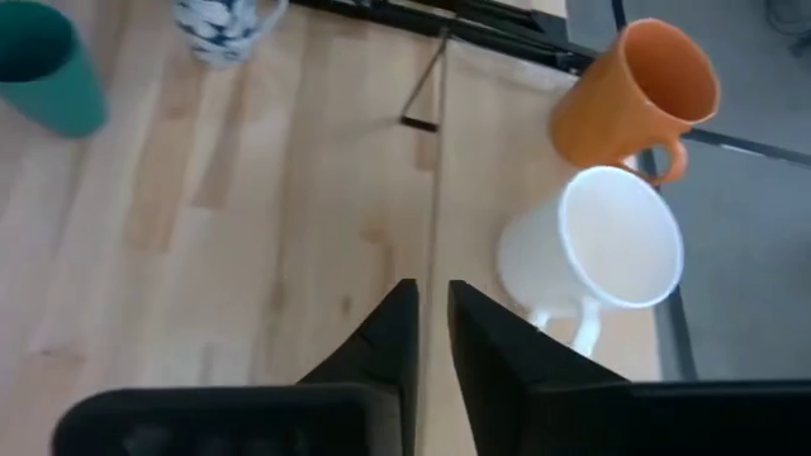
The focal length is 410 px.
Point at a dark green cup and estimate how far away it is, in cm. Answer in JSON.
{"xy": [48, 81], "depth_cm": 30.6}
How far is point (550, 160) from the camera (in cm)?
35.9
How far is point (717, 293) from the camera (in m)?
1.704
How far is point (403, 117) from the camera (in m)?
0.505
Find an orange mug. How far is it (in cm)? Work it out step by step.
Location: (596, 122)
Edges: (584, 74), (689, 128)
Span in the image = sqrt((689 - 584)**2 + (128 - 74)**2) = 118 px
Real span ~ 8.3 cm
Depth = focal length * real span / span in the image = 410 * 8.3 / 118 = 28.8 cm
